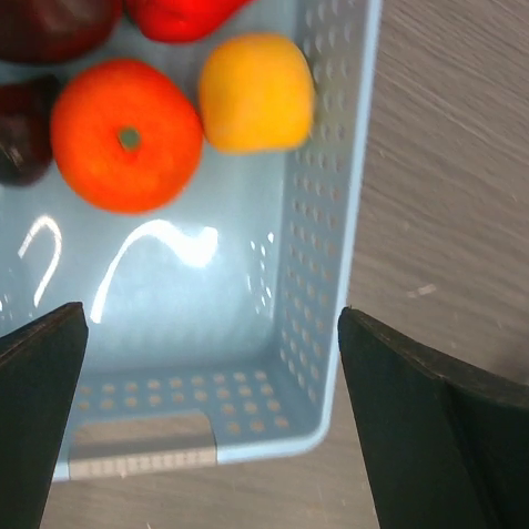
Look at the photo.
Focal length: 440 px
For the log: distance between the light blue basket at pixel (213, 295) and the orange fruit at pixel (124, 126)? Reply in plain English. The actual distance between the light blue basket at pixel (213, 295) and the orange fruit at pixel (124, 126) is close to 5.3 inches.
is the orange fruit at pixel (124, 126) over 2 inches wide Yes.
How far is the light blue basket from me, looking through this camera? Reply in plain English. The estimated depth of the light blue basket from the camera is 11.8 inches.
